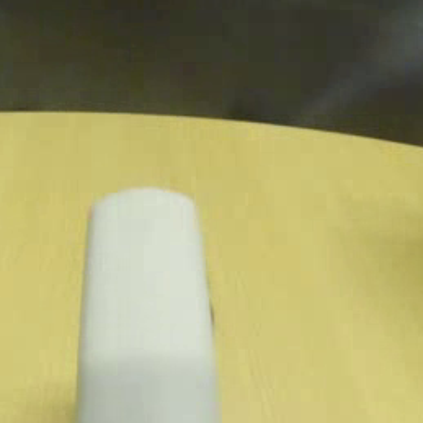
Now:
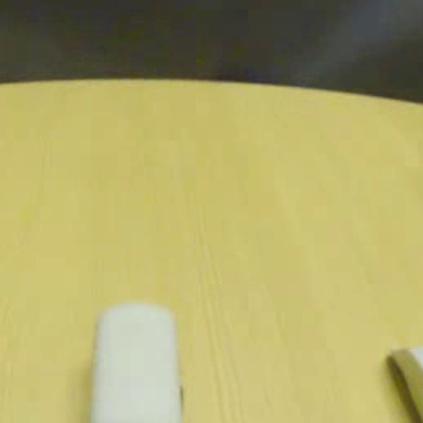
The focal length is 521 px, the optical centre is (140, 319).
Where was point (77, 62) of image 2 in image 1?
[97, 95]
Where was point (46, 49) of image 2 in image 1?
[68, 80]
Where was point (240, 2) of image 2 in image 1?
[258, 45]
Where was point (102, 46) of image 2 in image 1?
[122, 81]
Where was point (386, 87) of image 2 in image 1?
[386, 132]
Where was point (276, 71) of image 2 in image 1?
[286, 113]
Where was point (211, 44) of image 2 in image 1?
[227, 85]
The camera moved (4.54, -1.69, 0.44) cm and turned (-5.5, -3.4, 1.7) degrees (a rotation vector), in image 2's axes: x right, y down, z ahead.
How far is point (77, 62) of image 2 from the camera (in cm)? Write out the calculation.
In image 1: (97, 95)
Lens distortion: too large to triangulate
Depth by eye ≈ 54.3 cm
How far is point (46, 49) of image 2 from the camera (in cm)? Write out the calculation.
In image 1: (68, 80)
Lens distortion: too large to triangulate
Depth by eye ≈ 52.5 cm
